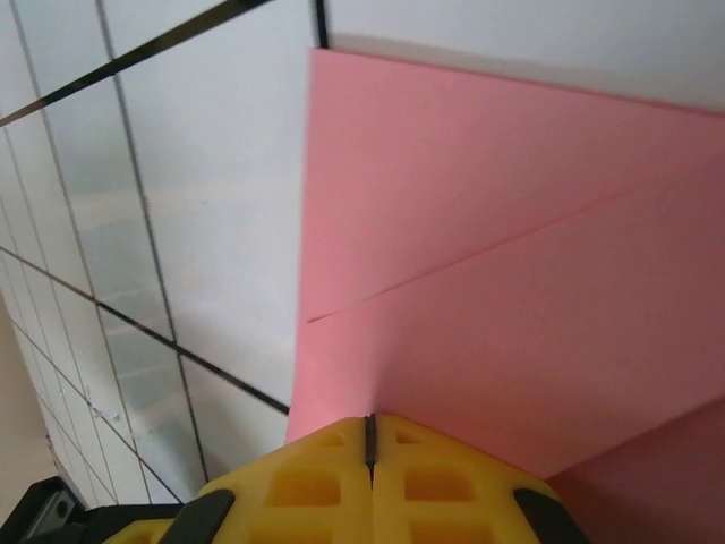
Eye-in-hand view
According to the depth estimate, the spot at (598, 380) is 62 millimetres from the camera.
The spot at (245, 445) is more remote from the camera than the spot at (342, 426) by 69 millimetres.
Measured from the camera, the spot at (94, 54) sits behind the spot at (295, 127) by 60 millimetres.
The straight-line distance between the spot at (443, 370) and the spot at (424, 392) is 8 millimetres.
